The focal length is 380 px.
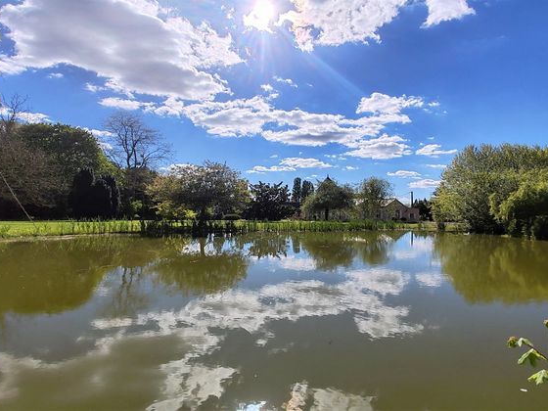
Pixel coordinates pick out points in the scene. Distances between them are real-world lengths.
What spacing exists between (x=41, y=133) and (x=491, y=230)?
34216mm

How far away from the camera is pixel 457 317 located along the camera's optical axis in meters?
5.17

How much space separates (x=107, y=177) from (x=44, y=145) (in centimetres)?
820

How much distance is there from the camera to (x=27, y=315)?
17.9ft

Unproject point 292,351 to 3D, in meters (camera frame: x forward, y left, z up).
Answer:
(4.06, -0.20, -1.56)

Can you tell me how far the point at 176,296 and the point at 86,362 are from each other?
9.06 feet

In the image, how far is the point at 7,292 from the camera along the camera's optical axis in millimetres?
6786

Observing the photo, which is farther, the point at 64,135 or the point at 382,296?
the point at 64,135

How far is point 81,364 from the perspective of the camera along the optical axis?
383 centimetres

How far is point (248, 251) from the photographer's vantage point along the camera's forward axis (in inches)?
528

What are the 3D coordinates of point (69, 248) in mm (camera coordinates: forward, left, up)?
(13334, 6743, -1416)

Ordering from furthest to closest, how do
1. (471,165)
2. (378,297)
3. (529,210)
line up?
(471,165)
(529,210)
(378,297)

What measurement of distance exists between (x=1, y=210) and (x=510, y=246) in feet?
107

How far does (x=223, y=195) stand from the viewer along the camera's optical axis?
2106cm

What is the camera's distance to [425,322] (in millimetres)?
4987

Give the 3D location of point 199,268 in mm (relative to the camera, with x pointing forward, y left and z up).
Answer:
(9503, 1802, -1540)

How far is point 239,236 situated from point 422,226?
17.8m

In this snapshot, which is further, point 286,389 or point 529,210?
point 529,210

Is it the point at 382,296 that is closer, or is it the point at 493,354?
the point at 493,354

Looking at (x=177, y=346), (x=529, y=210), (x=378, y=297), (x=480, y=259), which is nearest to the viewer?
(x=177, y=346)

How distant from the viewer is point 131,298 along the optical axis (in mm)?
6457

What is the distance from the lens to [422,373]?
135 inches

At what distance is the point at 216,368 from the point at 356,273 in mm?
5866
